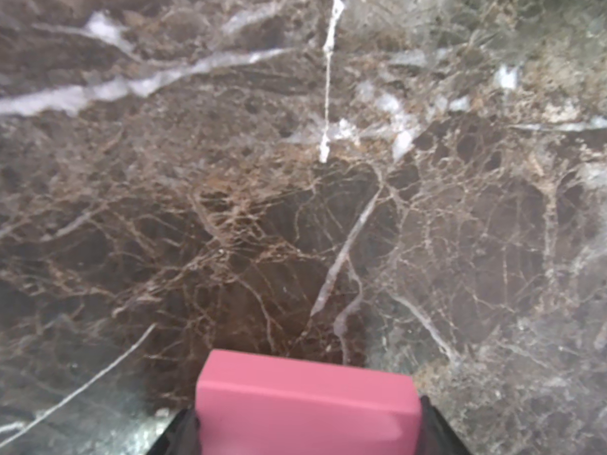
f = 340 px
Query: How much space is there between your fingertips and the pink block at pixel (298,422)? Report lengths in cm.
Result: 1.0 cm
